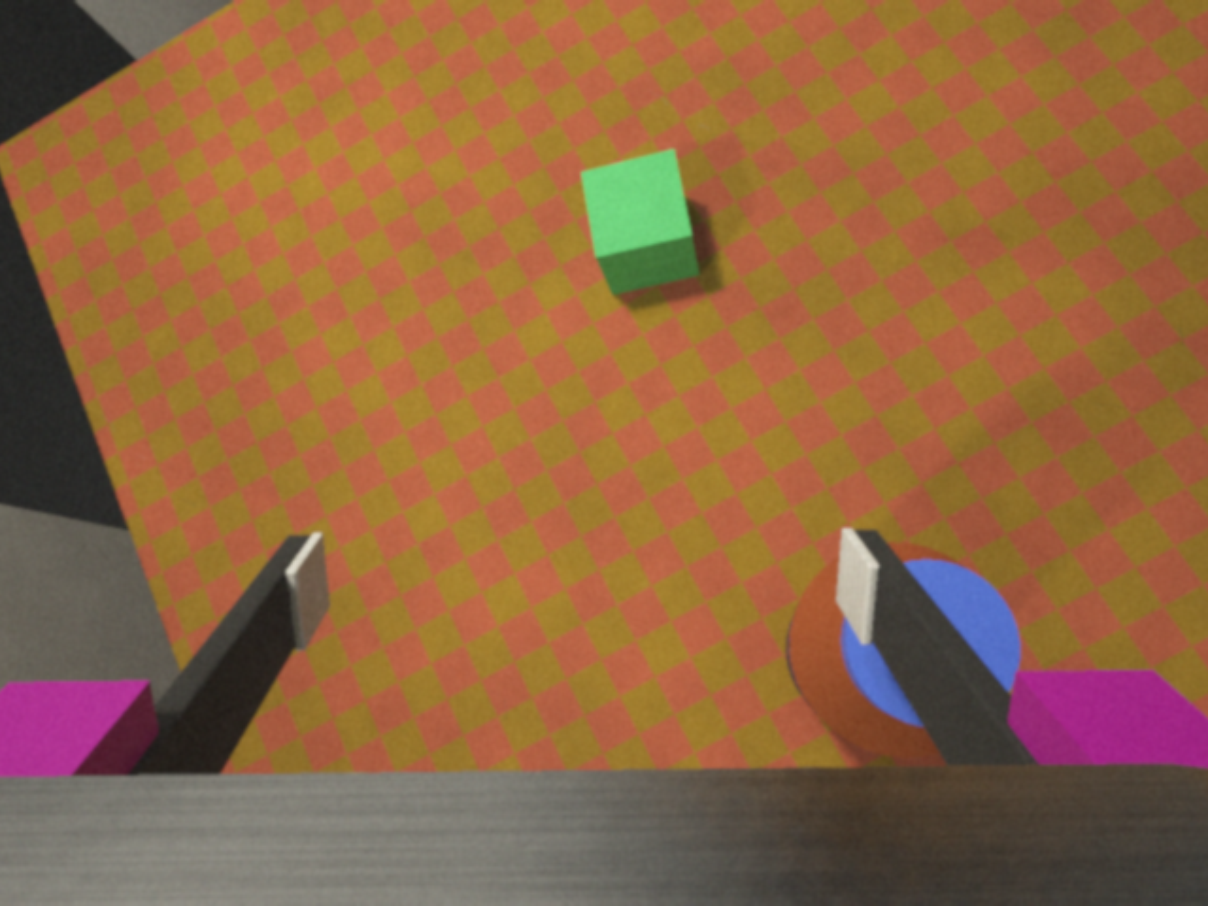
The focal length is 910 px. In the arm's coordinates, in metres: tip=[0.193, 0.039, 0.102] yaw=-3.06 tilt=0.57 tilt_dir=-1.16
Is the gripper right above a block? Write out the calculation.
Block: at (640, 223)
Where the gripper would land: (688, 620)
Error right in the picture ≈ -0.009 m
Error up in the picture ≈ 0.137 m
Picture right, in the arm's axes = (cos(yaw), sin(yaw)) = (cos(-3.06), sin(-3.06)) = (-0.997, -0.082)
Picture up, in the arm's axes = (-sin(yaw), cos(yaw)) = (0.082, -0.997)
Move = error right × picture right + error up × picture up = -0.009 × (-0.997, -0.082) + 0.137 × (0.082, -0.997) = (0.020, -0.136) m
Goal = tip + move = (0.193, 0.039) + (0.020, -0.136) = (0.213, -0.097) m
Length of the move = √(0.020² + (-0.136)²) = 0.137 m
Lined up (within 0.02 m)? 0.137 ≥ 0.02, so no
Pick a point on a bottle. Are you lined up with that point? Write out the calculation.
Bottle: at (865, 665)
Where the gripper would land: (688, 620)
Error right in the picture ≈ 0.046 m
Error up in the picture ≈ -0.016 m
Picture right, in the arm's axes = (cos(yaw), sin(yaw)) = (cos(-3.06), sin(-3.06)) = (-0.997, -0.082)
Picture up, in the arm's axes = (-sin(yaw), cos(yaw)) = (0.082, -0.997)
Move = error right × picture right + error up × picture up = 0.046 × (-0.997, -0.082) + (-0.016) × (0.082, -0.997) = (-0.047, 0.012) m
Goal = tip + move = (0.193, 0.039) + (-0.047, 0.012) = (0.146, 0.051) m
Length of the move = √((-0.047)² + 0.012²) = 0.049 m
Lined up (within 0.02 m)? 0.049 ≥ 0.02, so no
